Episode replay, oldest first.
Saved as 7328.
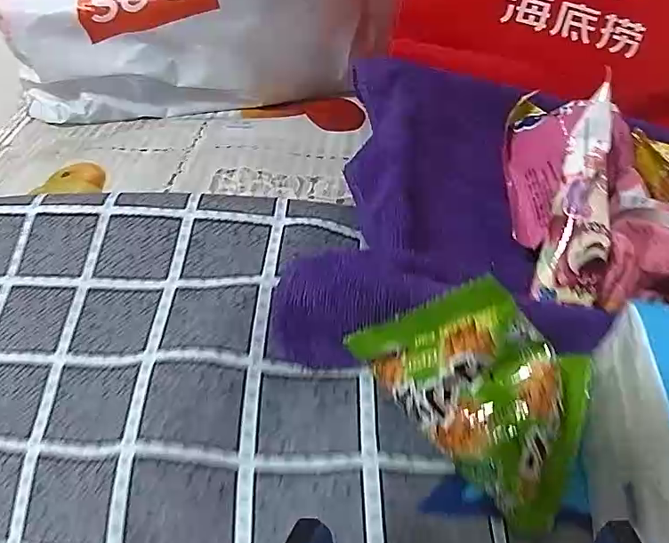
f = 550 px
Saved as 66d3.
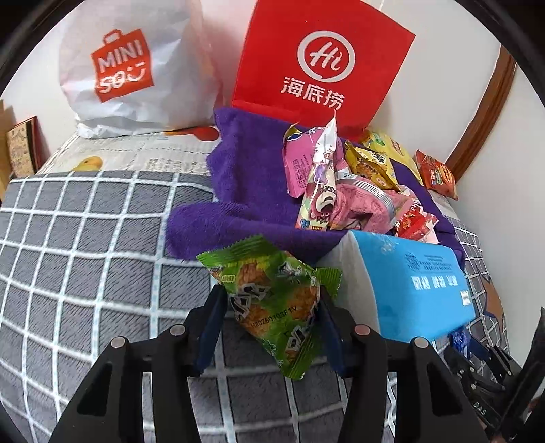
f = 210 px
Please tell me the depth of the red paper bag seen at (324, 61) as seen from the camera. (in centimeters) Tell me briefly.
Roughly 20.7 cm from the viewpoint.
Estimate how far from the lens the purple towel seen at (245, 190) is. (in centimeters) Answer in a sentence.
It's about 17.4 cm away.
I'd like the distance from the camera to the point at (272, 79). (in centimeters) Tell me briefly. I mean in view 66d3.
Maybe 23.1 cm.
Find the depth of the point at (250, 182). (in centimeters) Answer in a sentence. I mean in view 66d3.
That's 18.7 cm.
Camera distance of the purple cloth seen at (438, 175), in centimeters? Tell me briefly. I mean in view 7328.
26.8 cm or so.
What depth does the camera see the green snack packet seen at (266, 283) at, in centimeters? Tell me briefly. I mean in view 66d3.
Roughly 9.8 cm.
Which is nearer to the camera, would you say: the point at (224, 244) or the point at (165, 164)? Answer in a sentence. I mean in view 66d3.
The point at (224, 244) is nearer the lens.
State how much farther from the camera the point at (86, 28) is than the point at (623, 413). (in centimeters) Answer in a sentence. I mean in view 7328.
The gap is 14.1 cm.
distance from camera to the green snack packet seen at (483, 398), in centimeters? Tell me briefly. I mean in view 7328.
15.8 cm or so.
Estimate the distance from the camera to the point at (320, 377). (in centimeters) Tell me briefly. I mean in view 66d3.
About 11.7 cm.
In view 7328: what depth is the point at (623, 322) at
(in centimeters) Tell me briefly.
Maybe 17.0 cm.
